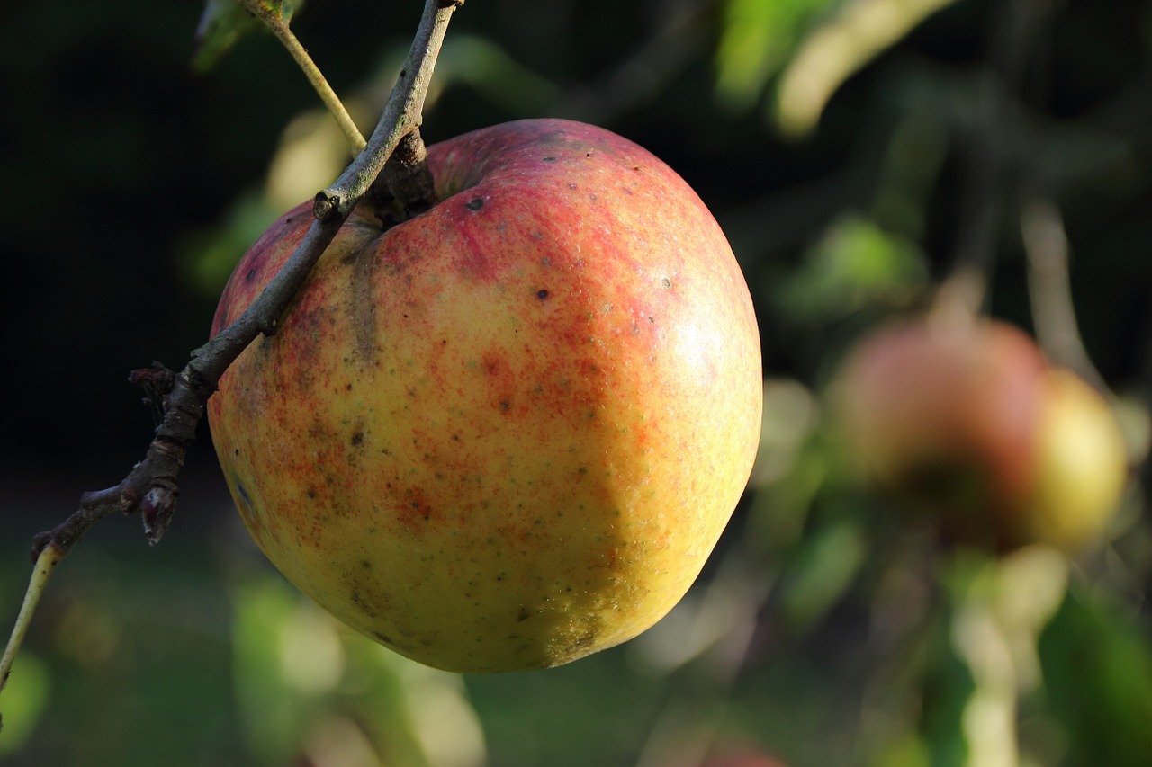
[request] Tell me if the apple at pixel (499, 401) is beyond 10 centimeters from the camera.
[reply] yes
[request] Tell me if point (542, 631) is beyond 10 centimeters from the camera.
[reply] yes
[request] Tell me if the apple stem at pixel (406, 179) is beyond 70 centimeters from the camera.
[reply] no
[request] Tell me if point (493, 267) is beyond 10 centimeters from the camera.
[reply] yes
